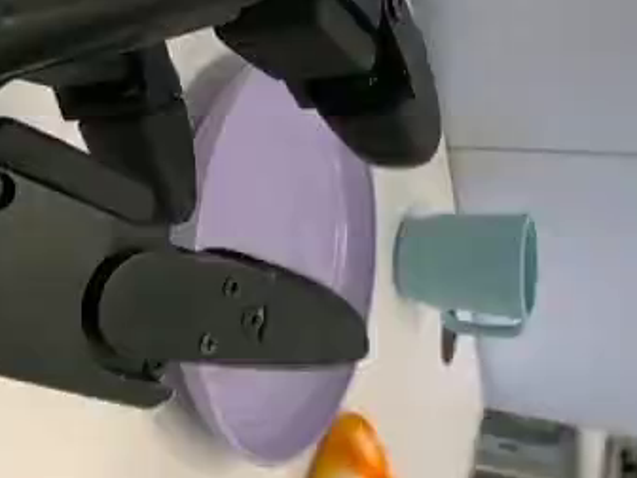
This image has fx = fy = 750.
The plate at (x=283, y=186) — depth?
1) 855 mm
2) 396 mm
Answer:
2
Compute the depth of the point at (x=2, y=391) in camera coordinates.
1) 232 mm
2) 121 mm
Answer:
1
What's the distance to the point at (x=306, y=120) from the camera position?
1) 882 mm
2) 413 mm
Answer:
2
distance camera the point at (x=410, y=469)
1) 653 mm
2) 395 mm
Answer:
1
How much distance lies between the point at (x=2, y=391) and the plate at (x=283, y=186), point to point?
1) 197 mm
2) 138 mm
Answer:
1
Give the depth of the point at (x=38, y=441) relative to the camera.
1) 127 mm
2) 249 mm
Answer:
2
Which is the more faraway one, the point at (x=217, y=203) or the point at (x=601, y=181)?
1) the point at (x=217, y=203)
2) the point at (x=601, y=181)
Answer:
2
